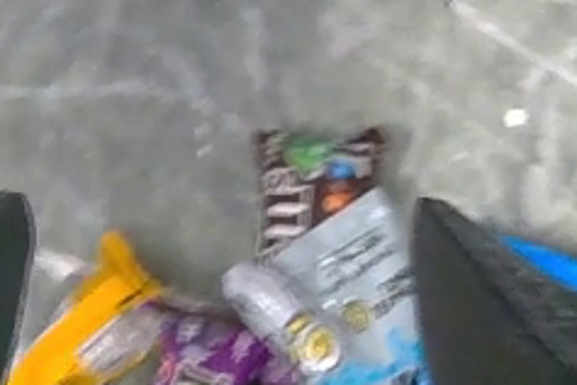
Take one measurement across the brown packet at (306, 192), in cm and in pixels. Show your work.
Physical span ≈ 4.8 cm
Edges: (262, 193), (369, 191)
Span in pixels = √((369 - 262)² + (193 - 191)²) = 107 px
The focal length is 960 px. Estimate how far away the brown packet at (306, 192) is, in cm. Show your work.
Distance from the camera = focal length · physical span / span in pixels = 960 · 4.8 / 107 = 43.1 cm
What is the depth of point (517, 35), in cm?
42.3
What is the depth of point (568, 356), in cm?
8.5
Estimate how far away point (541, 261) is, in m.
0.375
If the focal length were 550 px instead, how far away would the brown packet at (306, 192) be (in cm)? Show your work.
Distance from the camera = focal length · physical span / span in pixels = 550 · 4.8 / 107 = 24.7 cm
